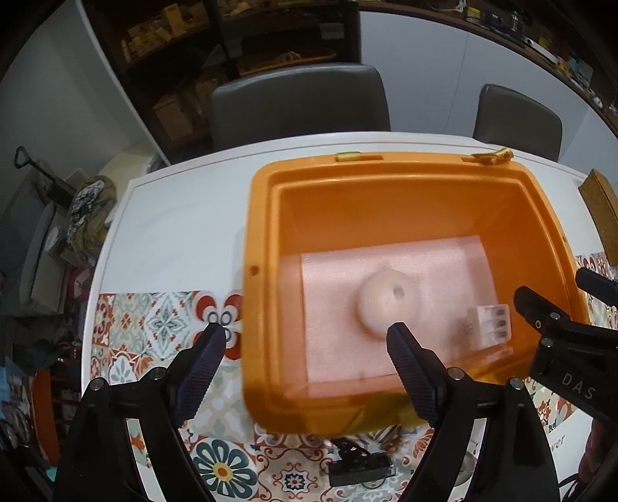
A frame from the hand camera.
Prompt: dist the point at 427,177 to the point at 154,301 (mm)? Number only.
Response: 387

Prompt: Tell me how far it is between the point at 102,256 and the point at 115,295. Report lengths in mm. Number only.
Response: 117

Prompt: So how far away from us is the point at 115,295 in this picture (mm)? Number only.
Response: 323

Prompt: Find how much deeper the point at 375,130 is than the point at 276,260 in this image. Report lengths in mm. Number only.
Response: 283

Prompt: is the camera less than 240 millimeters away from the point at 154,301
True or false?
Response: False

